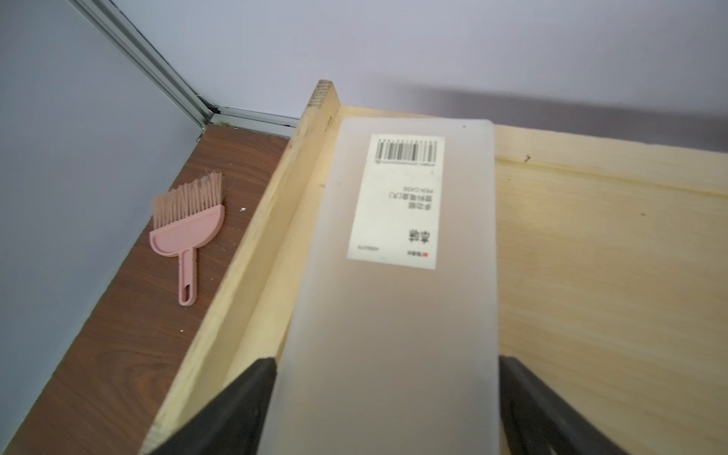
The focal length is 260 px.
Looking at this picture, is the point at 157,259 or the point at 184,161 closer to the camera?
the point at 157,259

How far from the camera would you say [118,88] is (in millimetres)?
407

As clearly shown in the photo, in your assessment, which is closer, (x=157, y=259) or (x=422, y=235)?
(x=422, y=235)

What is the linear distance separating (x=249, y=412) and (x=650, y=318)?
0.144 meters

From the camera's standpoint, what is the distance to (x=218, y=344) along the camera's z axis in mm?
108

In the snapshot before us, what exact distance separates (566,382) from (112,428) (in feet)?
1.603

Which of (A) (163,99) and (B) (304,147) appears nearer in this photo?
(B) (304,147)

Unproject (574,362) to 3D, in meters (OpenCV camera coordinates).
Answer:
(0.074, 0.046, 0.094)

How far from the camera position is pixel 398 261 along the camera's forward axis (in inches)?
3.67

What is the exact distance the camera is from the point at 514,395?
0.264 feet

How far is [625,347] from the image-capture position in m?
0.093

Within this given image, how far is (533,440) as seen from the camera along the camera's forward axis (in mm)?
73

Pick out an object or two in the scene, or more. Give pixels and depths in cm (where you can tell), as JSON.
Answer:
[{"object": "shelf", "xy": [590, 256], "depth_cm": 10.7}, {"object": "frosted grey case", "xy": [394, 307]}]

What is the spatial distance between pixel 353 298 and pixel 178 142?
1.946ft

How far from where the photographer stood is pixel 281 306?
0.411ft

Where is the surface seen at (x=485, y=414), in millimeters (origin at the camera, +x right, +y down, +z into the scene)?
(32, 50, 73)

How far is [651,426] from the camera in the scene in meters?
0.084

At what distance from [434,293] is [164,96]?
60.6cm
